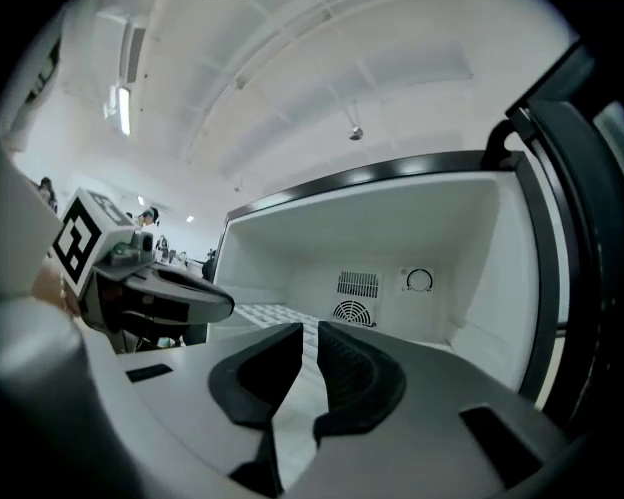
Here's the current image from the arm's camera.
Relative to the camera, the shelf located at (262, 314) sits at a depth of 25.9 centimetres.
Comparing how far the round fan vent located at (356, 312) and pixel (197, 311) are from the camera, the farther is the round fan vent located at (356, 312).
In camera coordinates, pixel (320, 169) has a depth of 290.7 centimetres.
From the camera's viewpoint, the farther of pixel (292, 120) and pixel (334, 162) is pixel (334, 162).
